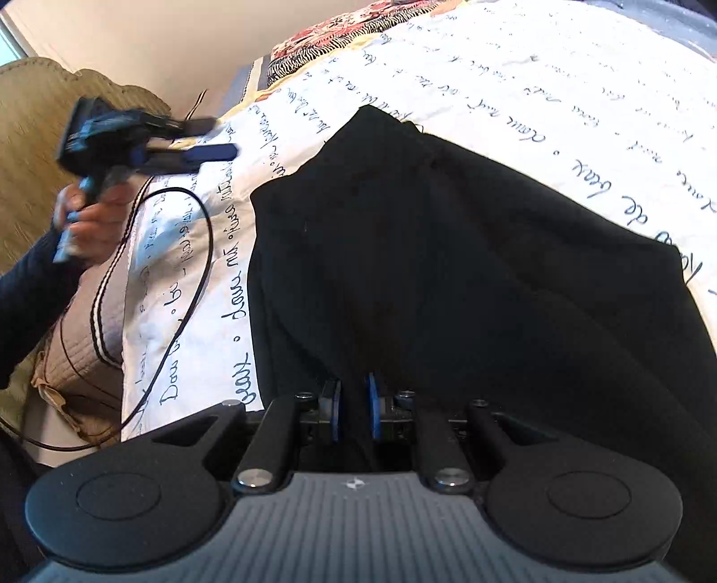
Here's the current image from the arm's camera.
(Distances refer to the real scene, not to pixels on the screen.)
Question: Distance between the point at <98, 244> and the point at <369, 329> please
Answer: About 284 millimetres

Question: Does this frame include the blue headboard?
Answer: No

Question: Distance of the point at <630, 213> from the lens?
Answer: About 147 millimetres

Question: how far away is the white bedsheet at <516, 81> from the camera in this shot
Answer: About 256 millimetres

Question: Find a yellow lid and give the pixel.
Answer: There isn't a yellow lid in this view.

